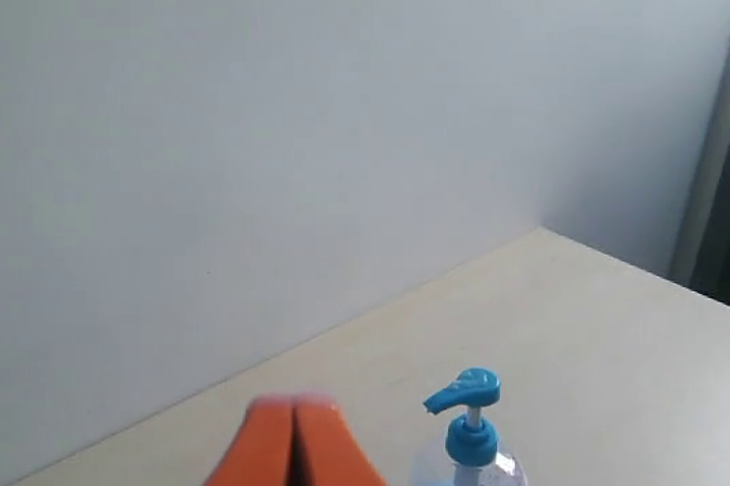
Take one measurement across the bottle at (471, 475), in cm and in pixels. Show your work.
Real size: about 8.1 cm
Edge pixels: (414, 467), (525, 484)
Size in pixels = sqrt((525 - 414)^2 + (484 - 467)^2) = 112 px
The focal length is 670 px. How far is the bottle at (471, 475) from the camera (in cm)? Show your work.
Depth = focal length * real size / size in pixels = 670 * 8.1 / 112 = 48.5 cm
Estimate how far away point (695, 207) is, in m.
1.41
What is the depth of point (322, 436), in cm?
10.1
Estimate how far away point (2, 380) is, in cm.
65.6
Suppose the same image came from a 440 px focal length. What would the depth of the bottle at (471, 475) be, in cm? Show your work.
Depth = focal length * real size / size in pixels = 440 * 8.1 / 112 = 31.8 cm
